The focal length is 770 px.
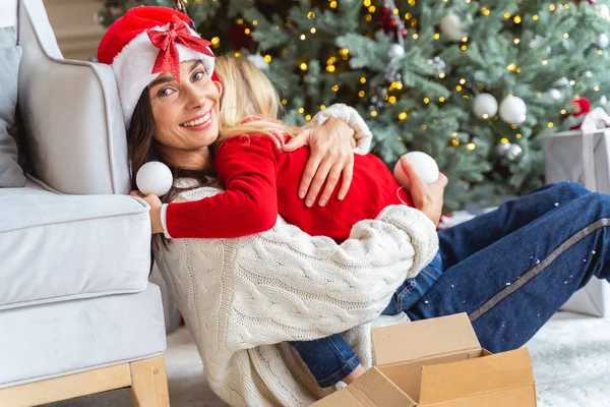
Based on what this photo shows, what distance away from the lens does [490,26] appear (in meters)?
2.46

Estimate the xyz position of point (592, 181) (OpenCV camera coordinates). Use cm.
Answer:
(76, -6, 204)

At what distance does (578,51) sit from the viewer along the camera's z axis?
2.54 meters

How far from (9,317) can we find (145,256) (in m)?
0.23

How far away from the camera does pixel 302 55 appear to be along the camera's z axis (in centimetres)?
250

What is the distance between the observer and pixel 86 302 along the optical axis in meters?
1.24

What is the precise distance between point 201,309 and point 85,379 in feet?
0.73

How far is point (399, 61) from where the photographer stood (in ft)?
7.54

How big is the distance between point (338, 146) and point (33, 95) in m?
0.62

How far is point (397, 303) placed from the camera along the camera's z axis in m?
1.43

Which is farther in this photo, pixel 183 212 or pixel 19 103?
pixel 19 103

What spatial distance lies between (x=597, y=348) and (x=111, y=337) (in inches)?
43.4

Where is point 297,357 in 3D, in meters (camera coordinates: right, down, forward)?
(-0.01, 0.28, 1.42)

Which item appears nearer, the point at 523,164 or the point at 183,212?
the point at 183,212

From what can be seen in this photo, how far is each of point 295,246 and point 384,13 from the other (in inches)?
51.0

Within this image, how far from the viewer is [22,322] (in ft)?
3.95

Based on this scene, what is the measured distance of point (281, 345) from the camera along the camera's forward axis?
1412 millimetres

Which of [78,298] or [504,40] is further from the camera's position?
[504,40]

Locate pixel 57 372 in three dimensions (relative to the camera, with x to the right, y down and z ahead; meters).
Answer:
(-0.40, 0.27, 1.24)

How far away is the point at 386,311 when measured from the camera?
56.6 inches

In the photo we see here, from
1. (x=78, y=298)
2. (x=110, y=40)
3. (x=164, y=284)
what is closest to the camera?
(x=78, y=298)

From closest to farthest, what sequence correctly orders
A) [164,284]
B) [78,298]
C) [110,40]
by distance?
[78,298] → [110,40] → [164,284]

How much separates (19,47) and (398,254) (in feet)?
3.25
